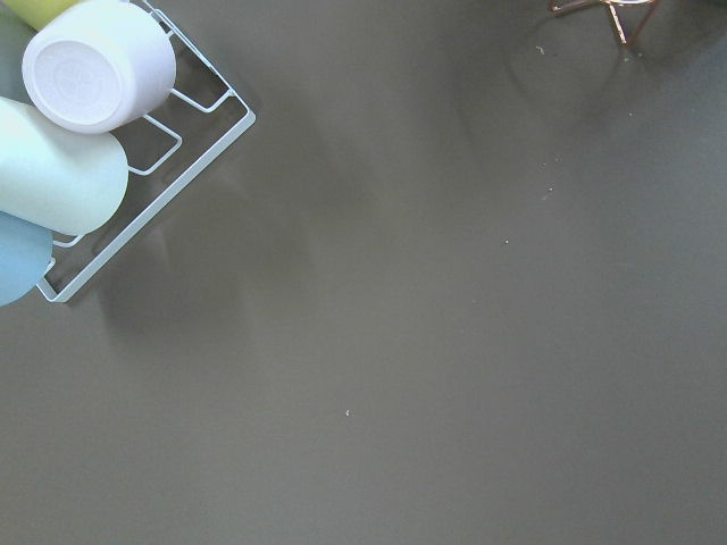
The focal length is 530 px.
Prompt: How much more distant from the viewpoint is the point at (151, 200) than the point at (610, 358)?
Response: 71 millimeters more distance.

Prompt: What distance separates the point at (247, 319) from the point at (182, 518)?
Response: That's roughly 162 millimeters.

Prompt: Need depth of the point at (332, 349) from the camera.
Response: About 402 millimeters.

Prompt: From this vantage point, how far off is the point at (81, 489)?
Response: About 427 millimeters.

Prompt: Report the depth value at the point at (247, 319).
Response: Depth: 416 millimeters.

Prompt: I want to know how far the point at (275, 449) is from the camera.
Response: 402 millimeters from the camera.

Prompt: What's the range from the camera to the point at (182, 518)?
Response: 410 millimeters.

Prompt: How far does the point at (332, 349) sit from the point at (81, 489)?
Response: Somewhere around 238 millimeters.

